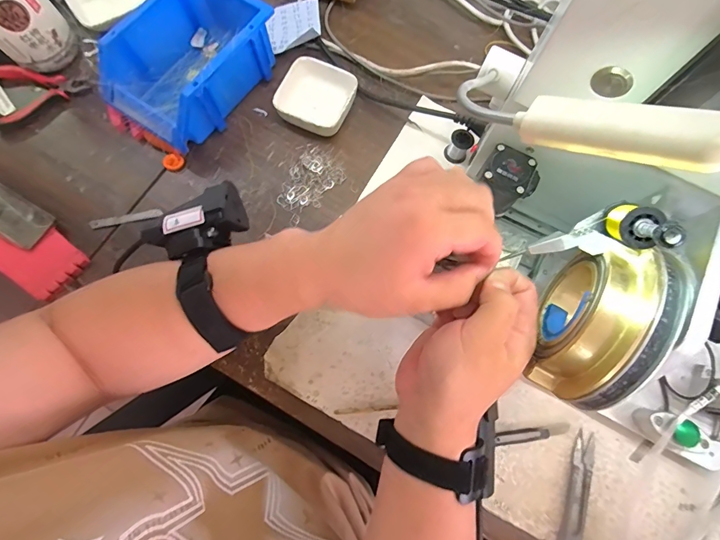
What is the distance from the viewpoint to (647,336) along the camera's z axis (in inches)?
8.57

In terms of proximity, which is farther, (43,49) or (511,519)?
(43,49)

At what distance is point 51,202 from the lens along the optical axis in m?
0.45

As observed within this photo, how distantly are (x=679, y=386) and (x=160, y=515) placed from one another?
1.557ft

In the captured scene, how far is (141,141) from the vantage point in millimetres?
478

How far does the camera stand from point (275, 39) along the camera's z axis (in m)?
0.51

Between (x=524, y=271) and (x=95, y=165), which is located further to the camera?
(x=95, y=165)

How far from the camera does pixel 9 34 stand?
0.44 meters

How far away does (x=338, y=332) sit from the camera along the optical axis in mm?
418

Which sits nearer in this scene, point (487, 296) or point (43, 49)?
point (487, 296)

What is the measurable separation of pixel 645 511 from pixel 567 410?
0.12 meters

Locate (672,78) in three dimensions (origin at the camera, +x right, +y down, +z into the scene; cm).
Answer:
(16.6, -10.2, 19.7)

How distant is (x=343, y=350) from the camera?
1.358 ft

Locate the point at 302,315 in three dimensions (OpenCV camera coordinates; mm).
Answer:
(-61, 49, 424)

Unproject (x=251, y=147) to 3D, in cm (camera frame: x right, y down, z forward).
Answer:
(-13.1, -14.8, 47.3)

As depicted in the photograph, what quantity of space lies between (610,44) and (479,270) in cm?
14.7

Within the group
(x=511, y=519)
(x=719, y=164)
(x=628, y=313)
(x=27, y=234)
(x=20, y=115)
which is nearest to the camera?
(x=719, y=164)

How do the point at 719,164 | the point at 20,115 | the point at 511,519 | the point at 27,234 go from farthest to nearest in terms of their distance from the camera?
the point at 20,115, the point at 27,234, the point at 511,519, the point at 719,164

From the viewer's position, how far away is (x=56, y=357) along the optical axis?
283 mm

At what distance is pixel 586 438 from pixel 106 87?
63.4 cm

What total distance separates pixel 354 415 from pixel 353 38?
0.47 metres

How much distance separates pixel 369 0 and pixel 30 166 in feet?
1.55

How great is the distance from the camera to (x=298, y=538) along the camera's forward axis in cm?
34.0
